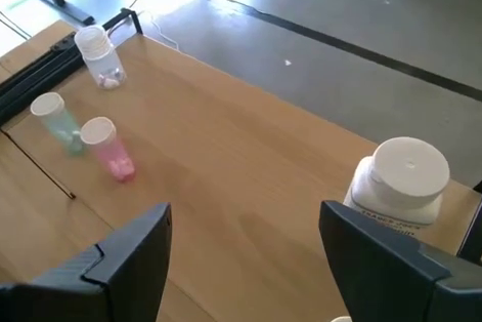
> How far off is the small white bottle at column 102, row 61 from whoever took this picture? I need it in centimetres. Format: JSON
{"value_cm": 34}
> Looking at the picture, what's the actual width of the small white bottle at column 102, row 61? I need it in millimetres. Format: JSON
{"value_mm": 33}
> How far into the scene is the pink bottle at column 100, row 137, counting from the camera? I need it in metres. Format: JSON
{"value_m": 0.25}
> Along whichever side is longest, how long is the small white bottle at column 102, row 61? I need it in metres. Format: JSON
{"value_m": 0.07}
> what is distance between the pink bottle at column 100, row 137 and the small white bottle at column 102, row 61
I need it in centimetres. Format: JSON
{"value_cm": 12}
